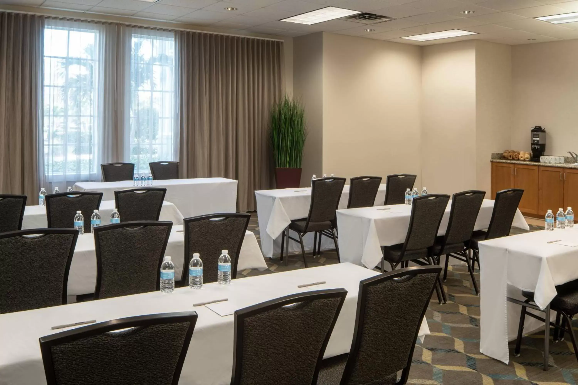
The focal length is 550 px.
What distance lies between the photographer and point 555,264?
3395 mm

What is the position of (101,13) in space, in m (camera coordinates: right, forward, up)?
(-2.72, 7.92, 2.60)

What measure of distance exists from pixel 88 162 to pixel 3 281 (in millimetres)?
5569

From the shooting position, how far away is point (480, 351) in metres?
3.72

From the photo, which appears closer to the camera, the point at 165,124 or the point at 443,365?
the point at 443,365

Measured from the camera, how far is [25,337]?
206 cm

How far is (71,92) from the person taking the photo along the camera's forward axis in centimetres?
789

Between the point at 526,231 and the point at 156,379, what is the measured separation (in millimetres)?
7933

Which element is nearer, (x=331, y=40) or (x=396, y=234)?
(x=396, y=234)

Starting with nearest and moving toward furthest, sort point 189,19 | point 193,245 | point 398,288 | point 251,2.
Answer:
point 398,288, point 193,245, point 251,2, point 189,19

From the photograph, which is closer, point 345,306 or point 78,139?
point 345,306

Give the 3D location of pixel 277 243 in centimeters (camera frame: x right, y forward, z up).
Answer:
(-14, 648, -61)

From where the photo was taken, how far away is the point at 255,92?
31.2ft

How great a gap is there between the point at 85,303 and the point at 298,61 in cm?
808

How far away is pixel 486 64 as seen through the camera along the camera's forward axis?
10008 mm

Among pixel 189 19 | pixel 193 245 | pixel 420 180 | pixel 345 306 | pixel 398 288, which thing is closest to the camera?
pixel 398 288

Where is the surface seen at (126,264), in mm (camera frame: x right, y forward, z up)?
(-972, 3271, -431)

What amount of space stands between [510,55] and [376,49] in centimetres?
263

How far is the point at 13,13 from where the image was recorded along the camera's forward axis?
290 inches

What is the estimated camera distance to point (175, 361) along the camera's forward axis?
176 centimetres

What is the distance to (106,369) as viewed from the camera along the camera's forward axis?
1603 mm

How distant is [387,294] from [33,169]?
268 inches

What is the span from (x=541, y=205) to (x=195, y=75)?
20.4 ft
